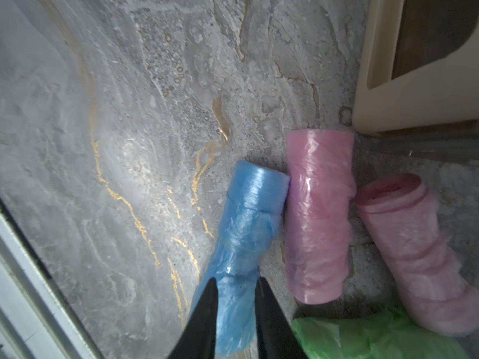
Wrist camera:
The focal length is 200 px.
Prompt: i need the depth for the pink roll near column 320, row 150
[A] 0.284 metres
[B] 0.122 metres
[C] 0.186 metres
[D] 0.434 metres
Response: B

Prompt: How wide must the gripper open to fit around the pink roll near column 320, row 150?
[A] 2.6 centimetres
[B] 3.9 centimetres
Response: B

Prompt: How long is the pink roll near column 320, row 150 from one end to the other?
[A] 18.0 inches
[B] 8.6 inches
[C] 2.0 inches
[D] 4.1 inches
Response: D

